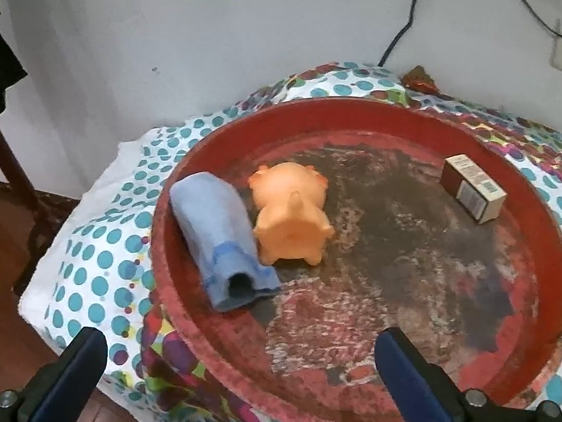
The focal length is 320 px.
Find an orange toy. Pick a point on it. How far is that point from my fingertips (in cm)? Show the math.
Where the fingertips would meet: pixel (240, 321), depth ≈ 13.1 cm
Orange toy: pixel (281, 186), depth ≈ 21.3 cm
Forward = object depth - fingertip depth = 21.3 - 13.1 = 8.2 cm
Right of the fingertips ≈ 2.8 cm
Down from the fingertips ≈ -6.9 cm
Straight-line distance = √(forward² + right² + down²) = √(8.2² + 2.8² + (-6.9)²) = 11.1 cm
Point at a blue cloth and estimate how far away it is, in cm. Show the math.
Position in the image: (209, 210)
Opposite edges: (195, 173), (249, 303)
Apparent size = √((249 - 195)² + (303 - 173)²) = 141 px
Actual size ≈ 9.3 cm
Distance from the camera = focal length · actual size / apparent size = 320 · 9.3 / 141 = 21.1 cm
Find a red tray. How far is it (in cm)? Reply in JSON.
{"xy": [481, 298], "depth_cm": 17.8}
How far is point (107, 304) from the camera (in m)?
0.366
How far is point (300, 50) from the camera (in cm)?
46.3
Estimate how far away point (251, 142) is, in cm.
30.9
